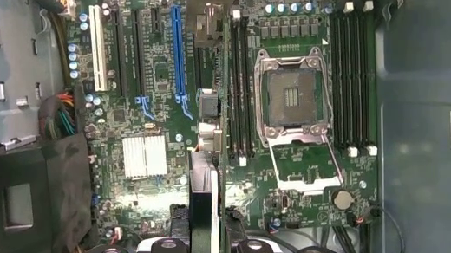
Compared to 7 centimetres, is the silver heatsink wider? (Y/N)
N

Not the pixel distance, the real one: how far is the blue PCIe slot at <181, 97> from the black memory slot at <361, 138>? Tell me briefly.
Just about 19.5 centimetres.

